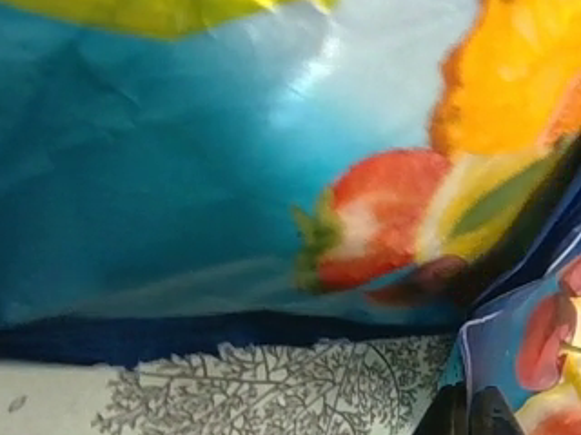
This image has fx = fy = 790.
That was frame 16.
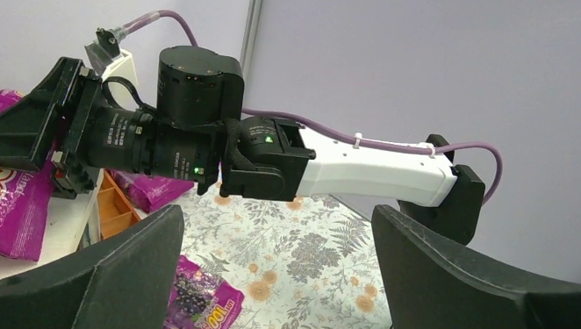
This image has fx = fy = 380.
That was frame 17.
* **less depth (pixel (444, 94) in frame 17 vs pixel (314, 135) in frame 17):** pixel (314, 135) in frame 17
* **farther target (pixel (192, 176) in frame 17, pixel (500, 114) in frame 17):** pixel (500, 114) in frame 17
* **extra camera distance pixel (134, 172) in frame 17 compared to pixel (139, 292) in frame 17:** 0.232 meters
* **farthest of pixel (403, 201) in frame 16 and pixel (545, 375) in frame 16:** pixel (545, 375) in frame 16
